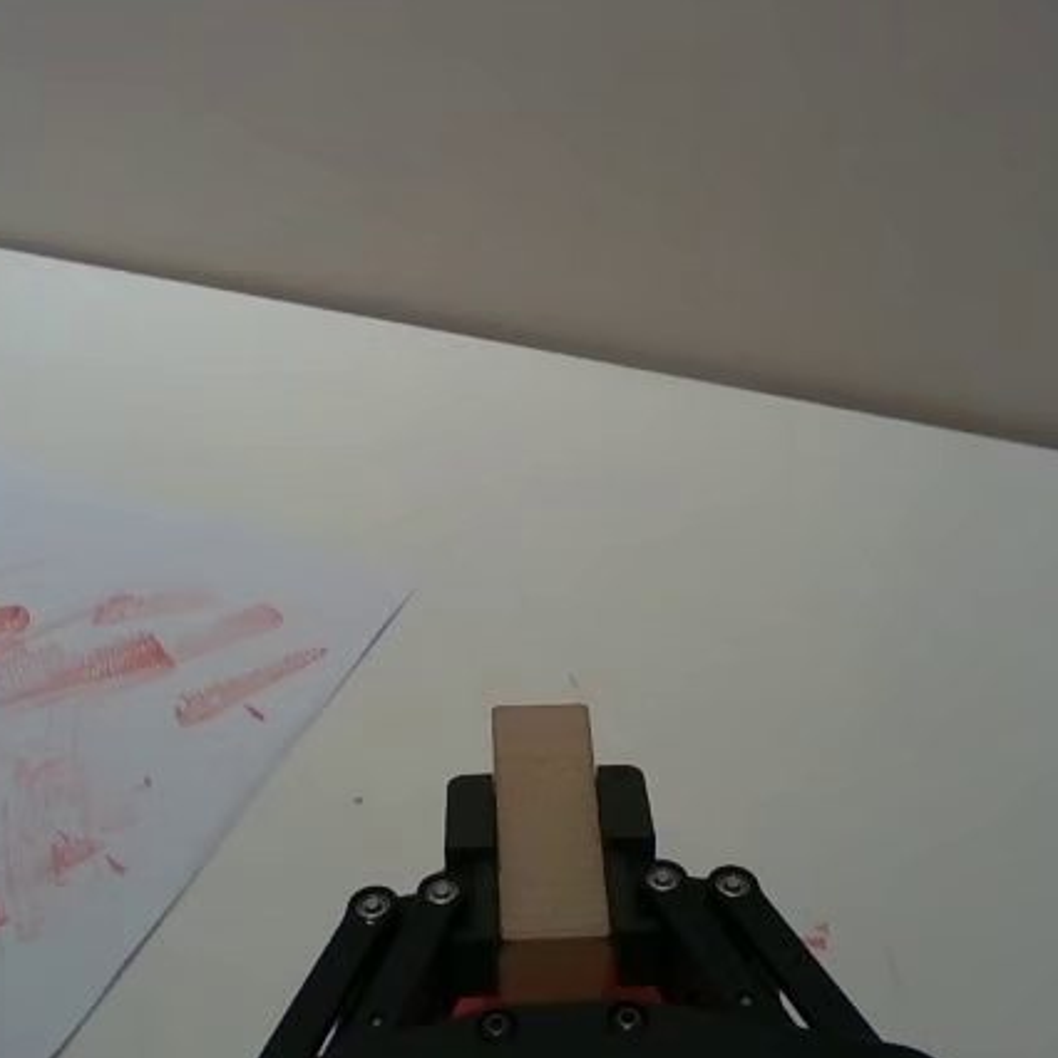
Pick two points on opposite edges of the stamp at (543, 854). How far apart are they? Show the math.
Physical size ≈ 1.7 cm
Edge pixels: (494, 855), (603, 853)
Apparent size = √((603 - 494)² + (855 - 853)²) = 109 px
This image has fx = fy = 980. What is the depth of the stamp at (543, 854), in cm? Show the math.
Depth = focal length × physical size / apparent size = 980 × 1.7 / 109 = 15.3 cm
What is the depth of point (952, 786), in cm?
23.8
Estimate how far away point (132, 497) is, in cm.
33.1
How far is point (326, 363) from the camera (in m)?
0.396
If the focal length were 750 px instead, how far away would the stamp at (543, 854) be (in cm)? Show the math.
Depth = focal length × physical size / apparent size = 750 × 1.7 / 109 = 11.7 cm
